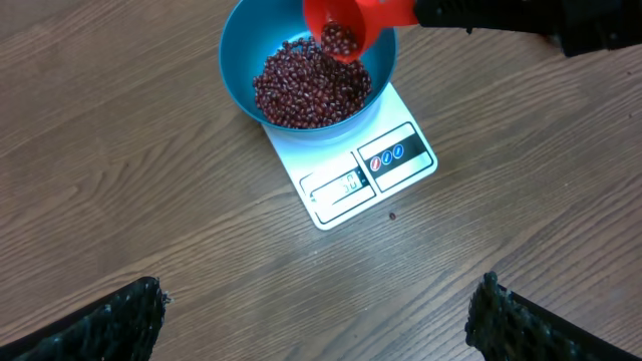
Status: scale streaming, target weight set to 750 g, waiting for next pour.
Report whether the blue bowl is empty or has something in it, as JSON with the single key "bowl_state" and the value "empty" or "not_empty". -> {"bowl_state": "not_empty"}
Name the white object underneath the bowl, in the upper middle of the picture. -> a digital scale
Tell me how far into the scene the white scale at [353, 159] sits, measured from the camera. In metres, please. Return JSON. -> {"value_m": 0.360}
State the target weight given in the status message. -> 750 g
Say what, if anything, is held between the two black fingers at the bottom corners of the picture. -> nothing
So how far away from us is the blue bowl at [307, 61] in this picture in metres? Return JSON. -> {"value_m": 0.355}
